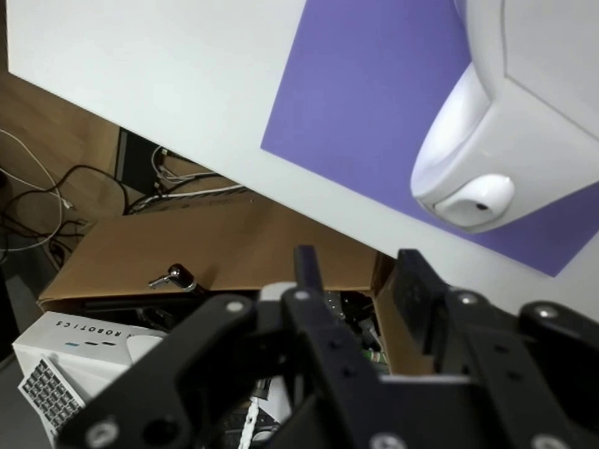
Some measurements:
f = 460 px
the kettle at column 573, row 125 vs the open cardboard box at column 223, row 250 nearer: the kettle
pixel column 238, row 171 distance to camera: 0.405 m
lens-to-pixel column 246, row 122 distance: 0.378 m
